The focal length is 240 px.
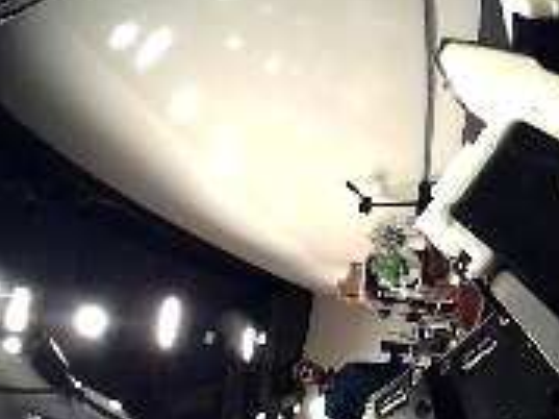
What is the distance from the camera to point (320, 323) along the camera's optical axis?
6.609 metres

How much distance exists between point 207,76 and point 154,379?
13.657 feet

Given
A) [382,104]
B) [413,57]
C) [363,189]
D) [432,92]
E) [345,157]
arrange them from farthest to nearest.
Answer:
[363,189] → [345,157] → [382,104] → [432,92] → [413,57]

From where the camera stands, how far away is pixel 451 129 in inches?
31.93

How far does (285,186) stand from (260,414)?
5.178 metres

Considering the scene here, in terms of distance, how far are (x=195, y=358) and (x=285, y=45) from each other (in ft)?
15.253

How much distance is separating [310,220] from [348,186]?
88.3 centimetres

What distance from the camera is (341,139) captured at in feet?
3.673

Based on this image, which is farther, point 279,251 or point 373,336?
point 373,336

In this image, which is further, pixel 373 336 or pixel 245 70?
pixel 373 336

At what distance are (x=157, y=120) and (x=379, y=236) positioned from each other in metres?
1.649

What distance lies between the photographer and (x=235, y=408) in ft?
12.327

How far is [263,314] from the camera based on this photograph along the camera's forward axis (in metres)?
5.351

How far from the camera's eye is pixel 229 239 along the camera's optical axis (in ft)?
11.303

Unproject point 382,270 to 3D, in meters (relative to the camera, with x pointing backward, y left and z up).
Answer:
(-1.578, -0.743, -0.441)

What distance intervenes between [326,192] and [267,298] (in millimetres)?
4535

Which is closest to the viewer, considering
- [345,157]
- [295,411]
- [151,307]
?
[345,157]

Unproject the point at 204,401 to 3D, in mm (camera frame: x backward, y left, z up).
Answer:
(-3694, 1691, -3557)

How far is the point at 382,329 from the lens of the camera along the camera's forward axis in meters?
5.504

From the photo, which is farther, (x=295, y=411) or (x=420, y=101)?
(x=295, y=411)

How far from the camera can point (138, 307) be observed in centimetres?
316.1

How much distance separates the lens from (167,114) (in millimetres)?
1313

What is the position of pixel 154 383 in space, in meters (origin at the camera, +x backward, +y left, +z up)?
(-3.050, 2.186, -2.593)
